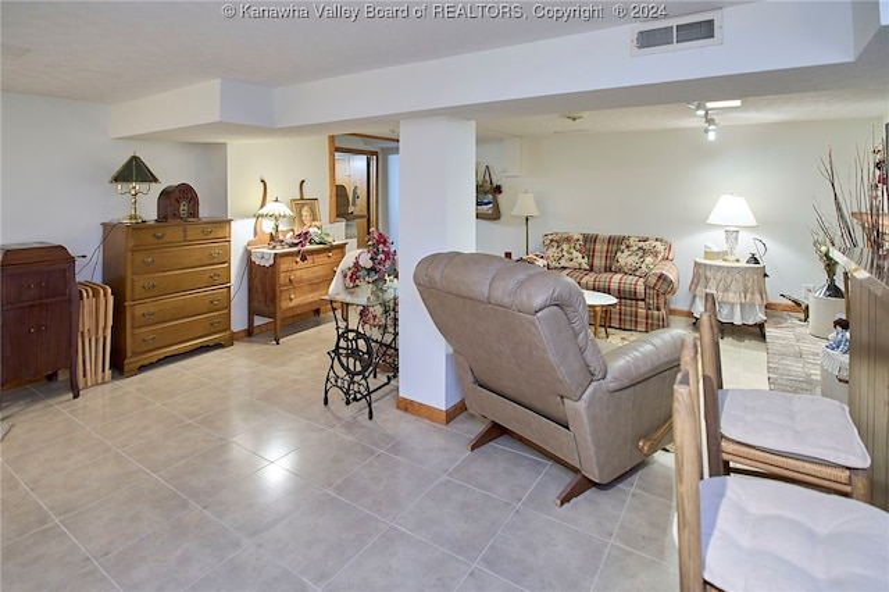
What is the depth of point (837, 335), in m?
2.744
